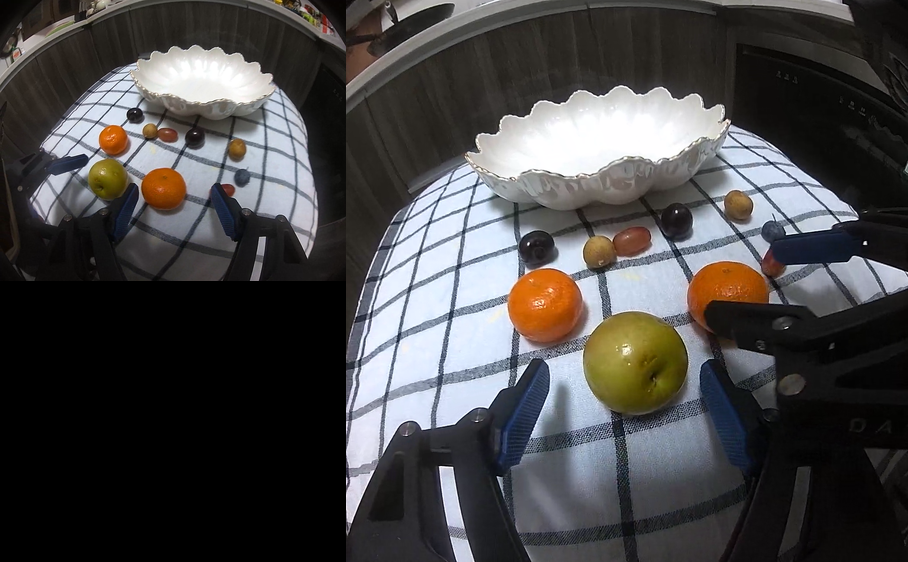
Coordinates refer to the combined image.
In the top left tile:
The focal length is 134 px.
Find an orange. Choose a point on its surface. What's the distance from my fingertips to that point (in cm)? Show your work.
Where the fingertips would meet: pixel (176, 185), depth ≈ 12.9 cm
Orange: pixel (164, 188), depth ≈ 11.9 cm
Ahead = object depth − fingertip depth = 11.9 − 12.9 = -1.0 cm
Right of the fingertips ≈ -1.1 cm
Down from the fingertips ≈ 0.0 cm
Total distance = √(ahead² + right² + down²) = √((-1.0)² + (-1.1)² + 0.0²) = 1.5 cm
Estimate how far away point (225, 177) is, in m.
0.157
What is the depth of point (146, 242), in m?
0.117
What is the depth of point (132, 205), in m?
0.096
